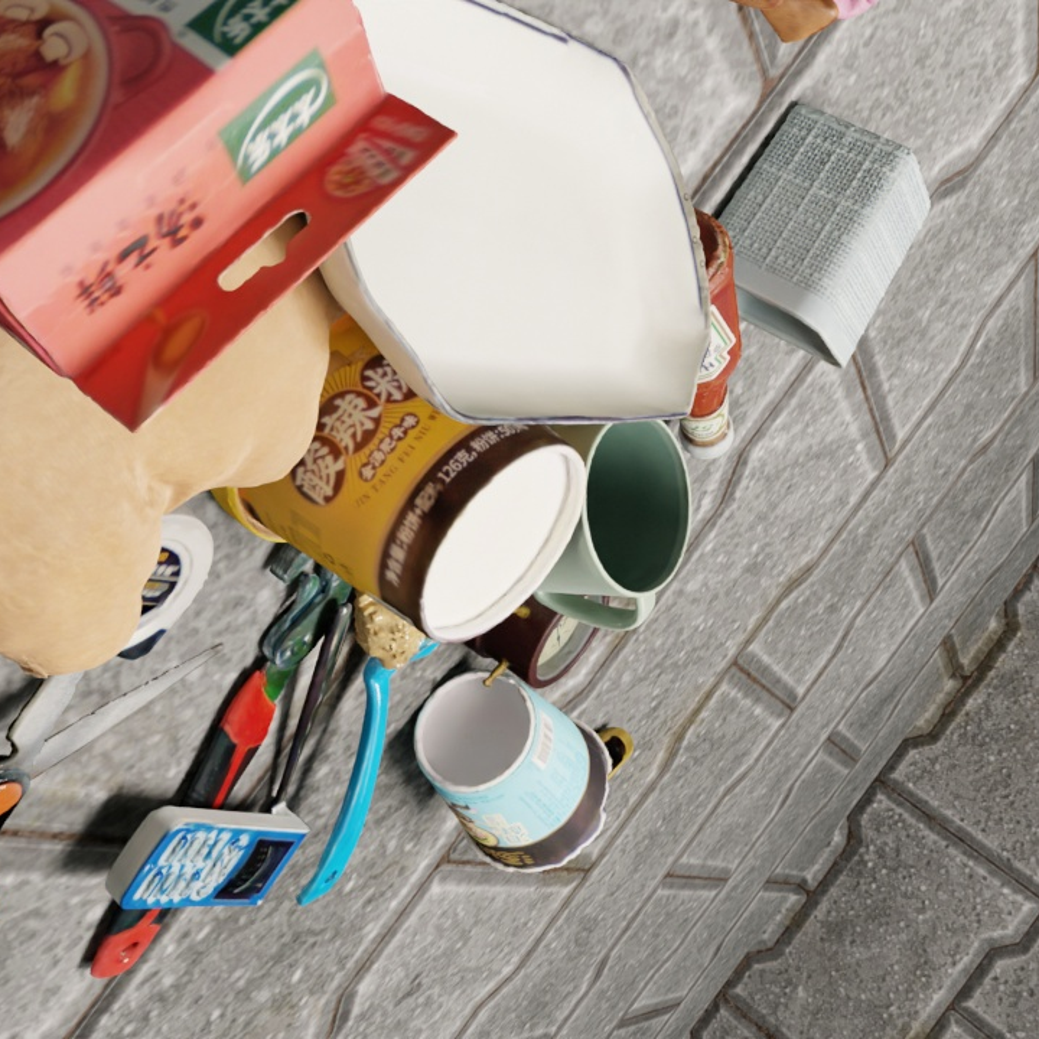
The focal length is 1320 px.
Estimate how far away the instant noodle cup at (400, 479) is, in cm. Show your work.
Edges: (319, 403), (564, 553)
Actual span ≈ 11.6 cm
Apparent span = sqrt((564 - 319)^2 + (553 - 403)^2) = 287 px
Distance from the camera = focal length * actual span / apparent span = 1320 * 11.6 / 287 = 53.4 cm
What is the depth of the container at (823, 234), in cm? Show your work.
Edges: (868, 130), (758, 328)
Actual span ≈ 12.9 cm
Apparent span = sqrt((868 - 758)^2 + (328 - 130)^2) = 227 px
Distance from the camera = focal length * actual span / apparent span = 1320 * 12.9 / 227 = 75.0 cm
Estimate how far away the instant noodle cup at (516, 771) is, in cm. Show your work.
Edges: (420, 708), (599, 831)
Actual span ≈ 13.6 cm
Apparent span = sqrt((599 - 420)^2 + (831 - 708)^2) = 217 px
Distance from the camera = focal length * actual span / apparent span = 1320 * 13.6 / 217 = 82.7 cm
